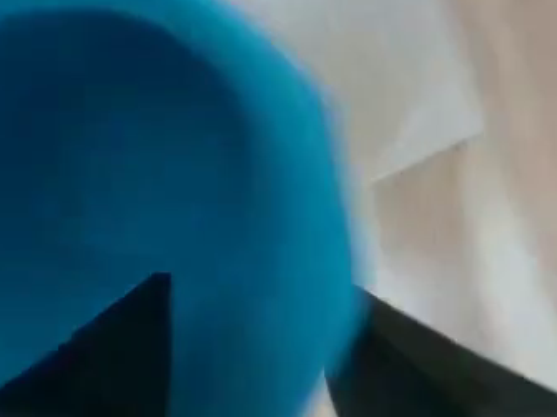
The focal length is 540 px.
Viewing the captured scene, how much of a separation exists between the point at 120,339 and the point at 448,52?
133 mm

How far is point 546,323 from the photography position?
20.0 cm

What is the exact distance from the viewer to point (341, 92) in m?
0.16

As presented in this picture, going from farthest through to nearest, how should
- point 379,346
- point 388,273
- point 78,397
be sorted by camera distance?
1. point 388,273
2. point 379,346
3. point 78,397

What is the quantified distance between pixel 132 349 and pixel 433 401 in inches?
1.51

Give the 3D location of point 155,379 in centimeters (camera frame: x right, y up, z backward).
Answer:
(-1.9, -2.7, -8.3)

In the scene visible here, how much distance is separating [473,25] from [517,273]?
8.3 cm

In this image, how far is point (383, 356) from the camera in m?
0.08

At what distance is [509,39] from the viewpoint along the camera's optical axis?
0.17 metres

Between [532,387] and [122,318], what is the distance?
0.06m

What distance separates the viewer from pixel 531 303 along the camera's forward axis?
7.75 inches

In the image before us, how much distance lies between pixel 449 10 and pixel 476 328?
0.346 ft

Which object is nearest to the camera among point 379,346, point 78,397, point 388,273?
point 78,397

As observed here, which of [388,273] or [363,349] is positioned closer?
[363,349]

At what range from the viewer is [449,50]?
0.543 feet

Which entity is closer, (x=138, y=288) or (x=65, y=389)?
(x=65, y=389)

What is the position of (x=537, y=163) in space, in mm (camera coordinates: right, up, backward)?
(79, 14, -181)

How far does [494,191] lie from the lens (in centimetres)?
18.2

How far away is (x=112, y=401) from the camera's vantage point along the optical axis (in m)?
0.06

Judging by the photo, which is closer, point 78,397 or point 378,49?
point 78,397

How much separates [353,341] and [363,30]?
104 millimetres

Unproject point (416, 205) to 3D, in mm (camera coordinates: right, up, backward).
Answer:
(43, 1, -179)

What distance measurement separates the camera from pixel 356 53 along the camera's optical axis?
0.530 feet
